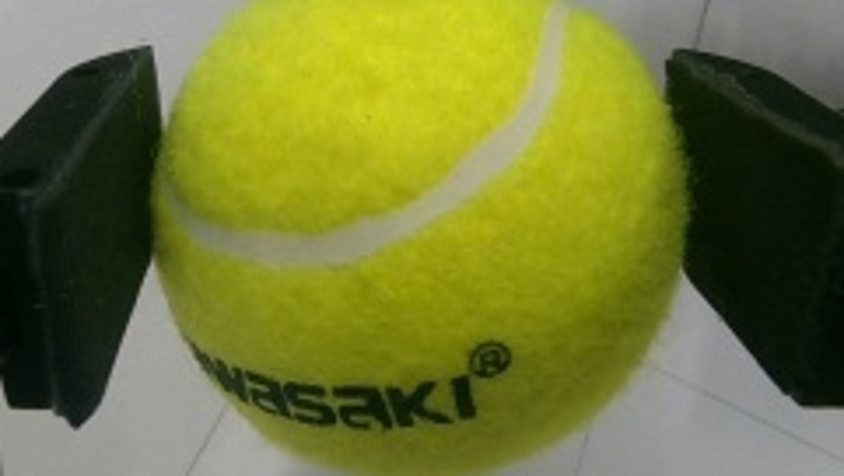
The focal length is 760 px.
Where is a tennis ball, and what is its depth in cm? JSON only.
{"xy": [418, 176], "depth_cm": 6.4}
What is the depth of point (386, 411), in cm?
6.9
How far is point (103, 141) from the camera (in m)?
0.083
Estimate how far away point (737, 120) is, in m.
0.086
